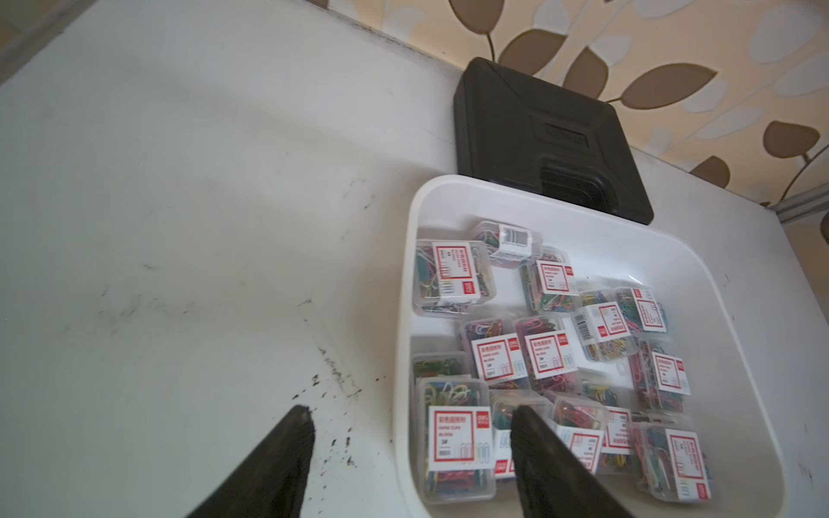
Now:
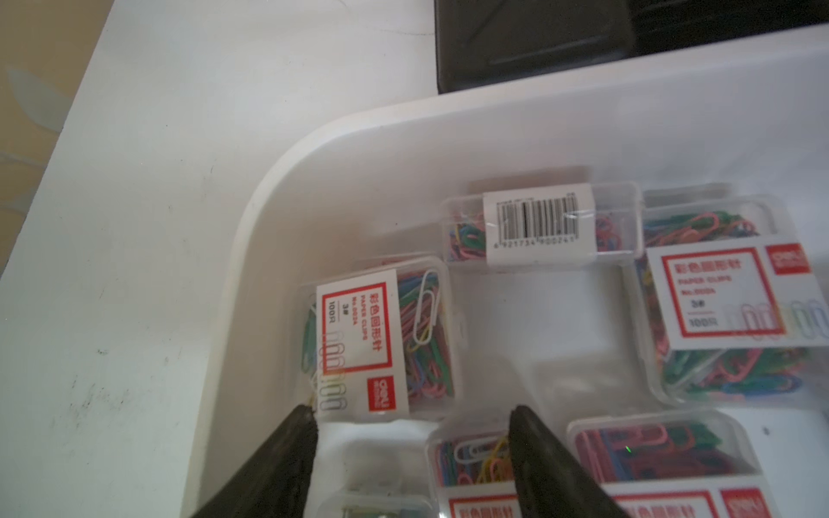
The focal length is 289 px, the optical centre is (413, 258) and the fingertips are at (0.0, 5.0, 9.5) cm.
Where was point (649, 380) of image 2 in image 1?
[535, 306]
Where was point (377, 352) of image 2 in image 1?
[465, 272]
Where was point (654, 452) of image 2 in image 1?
[536, 327]
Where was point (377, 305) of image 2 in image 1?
[463, 254]
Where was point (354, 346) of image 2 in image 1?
[455, 269]
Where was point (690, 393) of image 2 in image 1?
[546, 310]
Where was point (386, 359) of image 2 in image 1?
[469, 275]
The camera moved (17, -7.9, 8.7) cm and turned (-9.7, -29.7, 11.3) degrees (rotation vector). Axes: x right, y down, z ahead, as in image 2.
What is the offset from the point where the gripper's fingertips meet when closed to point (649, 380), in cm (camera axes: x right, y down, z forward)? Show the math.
In image 1: (535, 306)
Lens distortion: small
Corrected for the turn = (535, 306) rotated by (9.7, 29.7, -11.3) degrees = (794, 210)
Disparity in y = 210 - 380 = -170 px
Pixels from centre = 210 - 258 = -48 px
Depth = (focal length * move down - pixels from centre * move ahead) / disparity = (289 * (-7.9) - (-48) * 8.7) / (-170) = (-2283.1 - (-417.6)) / (-170) = -1865.5 / (-170) = 11.0 cm
Right of the camera: about 9.0 cm
Down from the camera: about 4.3 cm
From the fingertips = (right, down, depth) - fingertips = (9.0, 4.3, 11.0) - (0.0, 5.0, 9.5) = (9.0, -0.7, 1.5) cm
Between the fingers? no
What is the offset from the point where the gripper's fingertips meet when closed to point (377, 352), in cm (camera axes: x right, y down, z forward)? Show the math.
In image 1: (465, 272)
Lens distortion: small
Corrected for the turn = (465, 272) rotated by (9.7, 29.7, -11.3) degrees = (652, 187)
Disparity in x = 652 - 377 = 275 px
Pixels from centre = 652 - 413 = 239 px
Depth = (focal length * move right - pixels from centre * move ahead) / disparity = (289 * 17 - 239 * 8.7) / 275 = (4913 - 2079.3) / 275 = 2833.7 / 275 = 10.3 cm
Right of the camera: about -1.3 cm
Down from the camera: about 3.1 cm
From the fingertips = (right, down, depth) - fingertips = (-1.3, 3.1, 10.3) - (0.0, 5.0, 9.5) = (-1.3, -1.9, 0.8) cm
Between the fingers? no
